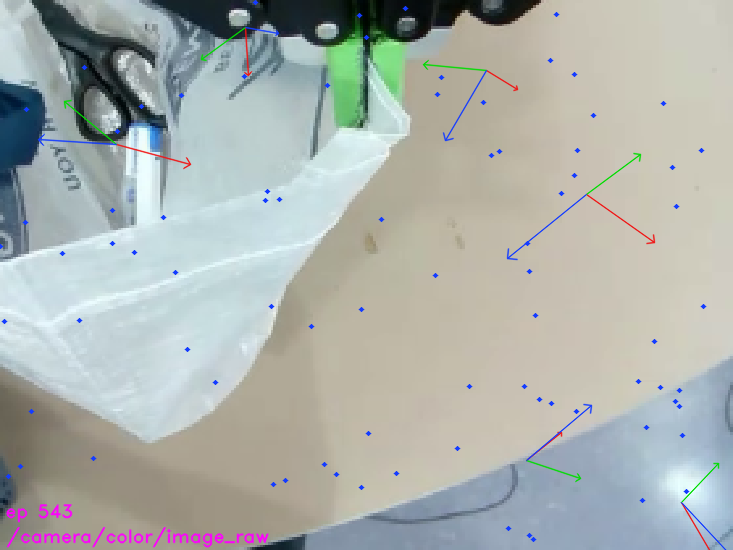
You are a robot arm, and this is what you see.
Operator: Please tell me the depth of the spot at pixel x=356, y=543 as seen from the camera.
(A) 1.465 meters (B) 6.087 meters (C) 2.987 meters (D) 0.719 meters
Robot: (A) 1.465 meters
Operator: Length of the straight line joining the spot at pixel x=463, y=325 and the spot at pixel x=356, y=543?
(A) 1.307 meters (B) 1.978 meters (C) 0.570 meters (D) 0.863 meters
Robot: (A) 1.307 meters
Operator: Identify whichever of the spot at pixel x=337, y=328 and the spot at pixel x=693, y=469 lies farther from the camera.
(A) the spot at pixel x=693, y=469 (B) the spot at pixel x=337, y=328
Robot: (A) the spot at pixel x=693, y=469
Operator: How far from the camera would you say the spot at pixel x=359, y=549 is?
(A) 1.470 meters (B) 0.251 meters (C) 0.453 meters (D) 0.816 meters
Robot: (A) 1.470 meters
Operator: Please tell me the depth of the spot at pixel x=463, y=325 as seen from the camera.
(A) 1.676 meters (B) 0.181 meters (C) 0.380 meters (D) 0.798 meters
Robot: (C) 0.380 meters
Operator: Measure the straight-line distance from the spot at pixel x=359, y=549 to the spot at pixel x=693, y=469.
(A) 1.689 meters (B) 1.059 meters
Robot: (B) 1.059 meters
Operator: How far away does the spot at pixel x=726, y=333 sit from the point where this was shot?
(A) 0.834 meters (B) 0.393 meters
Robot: (B) 0.393 meters
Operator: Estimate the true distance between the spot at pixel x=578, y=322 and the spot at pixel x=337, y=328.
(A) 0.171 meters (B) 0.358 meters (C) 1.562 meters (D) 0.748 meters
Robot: (A) 0.171 meters
